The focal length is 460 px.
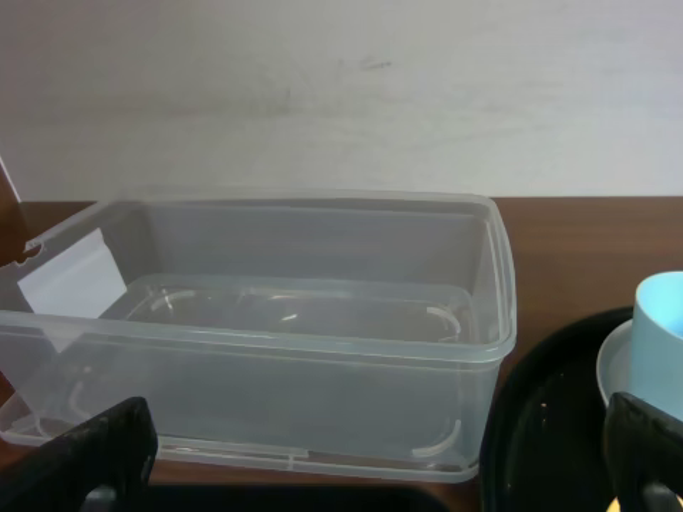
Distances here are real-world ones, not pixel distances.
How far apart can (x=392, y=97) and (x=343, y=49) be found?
0.260 ft

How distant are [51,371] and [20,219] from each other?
0.46 m

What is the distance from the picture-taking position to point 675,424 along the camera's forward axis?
0.07 metres

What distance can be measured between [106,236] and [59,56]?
339mm

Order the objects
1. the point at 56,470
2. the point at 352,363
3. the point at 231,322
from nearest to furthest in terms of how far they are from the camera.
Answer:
the point at 56,470, the point at 352,363, the point at 231,322

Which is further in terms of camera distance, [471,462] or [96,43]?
[96,43]

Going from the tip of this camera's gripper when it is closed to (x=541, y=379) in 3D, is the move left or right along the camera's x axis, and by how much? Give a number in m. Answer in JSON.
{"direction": "right", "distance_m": 0.133}

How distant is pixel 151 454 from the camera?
0.10 meters

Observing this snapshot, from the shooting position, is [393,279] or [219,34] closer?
[393,279]

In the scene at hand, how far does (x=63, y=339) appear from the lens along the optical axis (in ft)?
0.86

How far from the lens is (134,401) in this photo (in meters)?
0.09

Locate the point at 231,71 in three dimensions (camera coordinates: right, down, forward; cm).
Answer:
(-13.3, -22.4, 57.3)

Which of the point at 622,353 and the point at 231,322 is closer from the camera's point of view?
the point at 622,353

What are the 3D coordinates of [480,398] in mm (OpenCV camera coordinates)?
(69, 71, 223)

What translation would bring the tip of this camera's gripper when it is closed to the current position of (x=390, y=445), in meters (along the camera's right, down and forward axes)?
(0.020, 0.072, 0.162)

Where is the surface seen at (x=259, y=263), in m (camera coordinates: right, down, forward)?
(-0.074, 0.007, 0.435)

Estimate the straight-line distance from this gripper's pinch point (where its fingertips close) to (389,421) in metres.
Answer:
0.16

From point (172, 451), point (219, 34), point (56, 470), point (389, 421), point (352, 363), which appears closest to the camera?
point (56, 470)

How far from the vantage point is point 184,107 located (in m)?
0.60

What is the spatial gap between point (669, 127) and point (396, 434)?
0.54m

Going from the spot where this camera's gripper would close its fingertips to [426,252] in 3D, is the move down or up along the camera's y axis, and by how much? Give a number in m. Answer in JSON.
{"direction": "up", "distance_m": 0.037}

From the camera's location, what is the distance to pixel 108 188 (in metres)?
0.68

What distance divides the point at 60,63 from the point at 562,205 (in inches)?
25.64

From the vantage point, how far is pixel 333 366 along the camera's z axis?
8.90 inches

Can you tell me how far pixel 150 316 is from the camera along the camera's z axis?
421 millimetres

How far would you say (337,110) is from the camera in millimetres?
580

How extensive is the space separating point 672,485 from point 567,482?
216 millimetres
